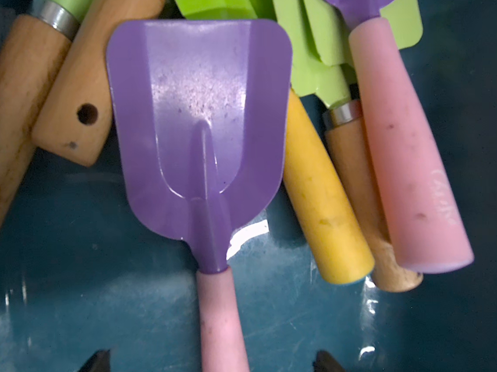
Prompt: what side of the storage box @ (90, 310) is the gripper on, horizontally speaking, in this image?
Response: Right.

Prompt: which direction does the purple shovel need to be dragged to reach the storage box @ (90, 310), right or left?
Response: Left.

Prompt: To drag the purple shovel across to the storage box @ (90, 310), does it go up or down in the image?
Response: Down.

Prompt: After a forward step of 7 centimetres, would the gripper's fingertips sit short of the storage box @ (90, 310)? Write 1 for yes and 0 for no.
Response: 0

